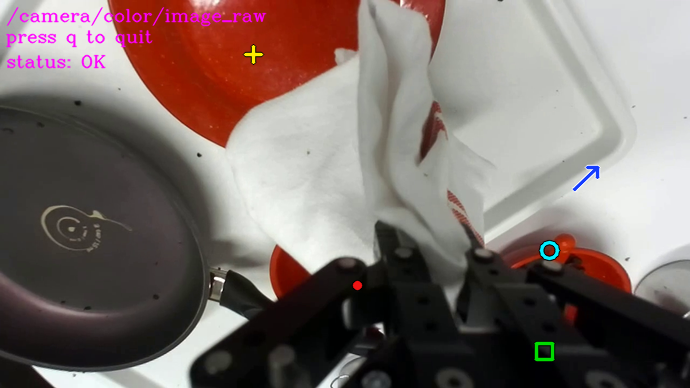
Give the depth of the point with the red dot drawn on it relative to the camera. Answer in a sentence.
Relative to the camera, the point with the red dot drawn on it sits at a depth of 117mm.
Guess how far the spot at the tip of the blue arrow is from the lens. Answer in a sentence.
Measured from the camera, the spot at the tip of the blue arrow is 361mm away.
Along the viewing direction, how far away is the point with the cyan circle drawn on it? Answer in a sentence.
Relative to the camera, the point with the cyan circle drawn on it sits at a depth of 371mm.
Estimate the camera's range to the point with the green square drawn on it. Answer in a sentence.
Measured from the camera, the point with the green square drawn on it is 82mm away.
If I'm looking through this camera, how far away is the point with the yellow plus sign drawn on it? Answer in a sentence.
The range from the camera to the point with the yellow plus sign drawn on it is 332mm.
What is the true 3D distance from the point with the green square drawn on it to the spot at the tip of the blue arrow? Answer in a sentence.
Taking depth into account, the point with the green square drawn on it and the spot at the tip of the blue arrow are 341mm apart.
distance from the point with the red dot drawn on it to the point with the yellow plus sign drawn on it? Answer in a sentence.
The 3D distance between the point with the red dot drawn on it and the point with the yellow plus sign drawn on it comes to 271mm.
